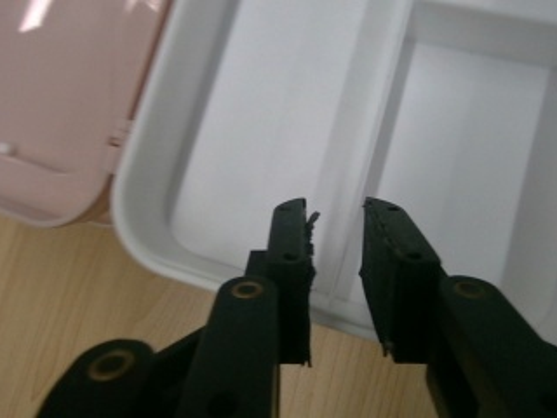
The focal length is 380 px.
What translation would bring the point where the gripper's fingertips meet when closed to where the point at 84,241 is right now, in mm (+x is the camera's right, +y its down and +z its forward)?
(-151, 15, 159)

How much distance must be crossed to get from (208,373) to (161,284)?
219 millimetres

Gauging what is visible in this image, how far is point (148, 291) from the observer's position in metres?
0.26

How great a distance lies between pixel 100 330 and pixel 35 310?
0.05 meters

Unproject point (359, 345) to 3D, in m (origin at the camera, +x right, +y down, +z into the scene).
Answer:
(0.051, 0.086, 0.234)

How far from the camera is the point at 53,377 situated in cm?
26.4

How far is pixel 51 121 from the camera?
0.19 m

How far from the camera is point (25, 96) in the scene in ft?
0.63

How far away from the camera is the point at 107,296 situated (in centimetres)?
26.4

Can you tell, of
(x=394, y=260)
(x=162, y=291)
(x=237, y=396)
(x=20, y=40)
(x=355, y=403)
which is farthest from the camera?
(x=162, y=291)

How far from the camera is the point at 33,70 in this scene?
0.19 meters

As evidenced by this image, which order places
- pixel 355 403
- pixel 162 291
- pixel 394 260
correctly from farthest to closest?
1. pixel 162 291
2. pixel 355 403
3. pixel 394 260

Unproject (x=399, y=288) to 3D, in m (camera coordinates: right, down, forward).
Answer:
(0.024, 0.016, 0.075)

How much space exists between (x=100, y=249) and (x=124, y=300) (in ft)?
0.13

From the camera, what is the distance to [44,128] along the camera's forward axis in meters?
0.19

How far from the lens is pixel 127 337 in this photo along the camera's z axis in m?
0.26

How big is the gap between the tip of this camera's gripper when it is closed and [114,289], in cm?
20.4

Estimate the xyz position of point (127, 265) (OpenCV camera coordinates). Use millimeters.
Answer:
(-103, 39, 265)

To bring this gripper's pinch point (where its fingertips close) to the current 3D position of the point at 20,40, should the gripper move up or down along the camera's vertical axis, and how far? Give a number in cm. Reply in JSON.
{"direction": "up", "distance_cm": 9.4}

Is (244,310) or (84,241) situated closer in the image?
(244,310)

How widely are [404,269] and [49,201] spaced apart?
15.9 cm

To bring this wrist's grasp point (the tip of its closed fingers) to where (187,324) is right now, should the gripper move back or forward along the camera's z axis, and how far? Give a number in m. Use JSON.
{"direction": "forward", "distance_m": 0.141}

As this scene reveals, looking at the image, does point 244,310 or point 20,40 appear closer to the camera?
point 244,310

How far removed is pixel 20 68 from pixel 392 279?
0.21m

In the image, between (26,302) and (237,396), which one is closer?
(237,396)

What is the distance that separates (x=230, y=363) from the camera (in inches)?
2.16

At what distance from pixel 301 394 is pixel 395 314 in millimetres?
187
